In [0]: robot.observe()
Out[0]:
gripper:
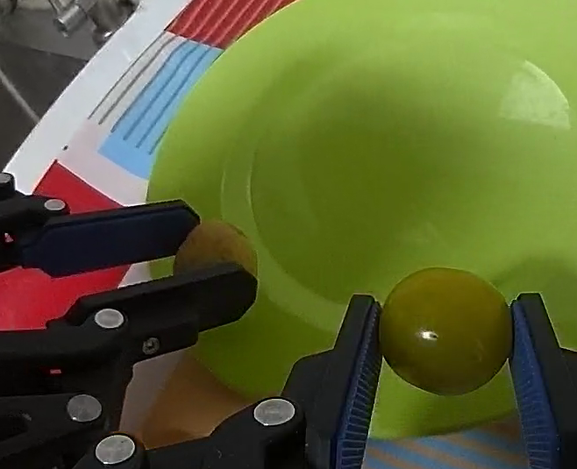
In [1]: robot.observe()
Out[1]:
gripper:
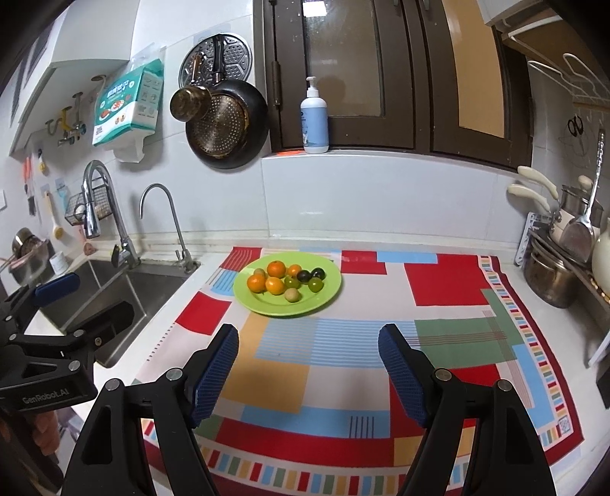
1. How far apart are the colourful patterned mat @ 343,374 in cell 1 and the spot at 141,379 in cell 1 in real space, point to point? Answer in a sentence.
Measured in 3D, the distance from the colourful patterned mat @ 343,374 in cell 1 to the spot at 141,379 in cell 1 is 30.9 cm.
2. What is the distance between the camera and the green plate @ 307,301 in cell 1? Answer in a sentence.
The green plate @ 307,301 in cell 1 lies at roughly 41.3 cm from the camera.
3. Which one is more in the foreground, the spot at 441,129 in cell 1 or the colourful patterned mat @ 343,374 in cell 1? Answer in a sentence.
Measured from the camera, the closer of the spot at 441,129 in cell 1 and the colourful patterned mat @ 343,374 in cell 1 is the colourful patterned mat @ 343,374 in cell 1.
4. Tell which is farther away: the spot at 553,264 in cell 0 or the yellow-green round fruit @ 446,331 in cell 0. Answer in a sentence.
Of the spot at 553,264 in cell 0 and the yellow-green round fruit @ 446,331 in cell 0, the one with the larger depth is the spot at 553,264 in cell 0.
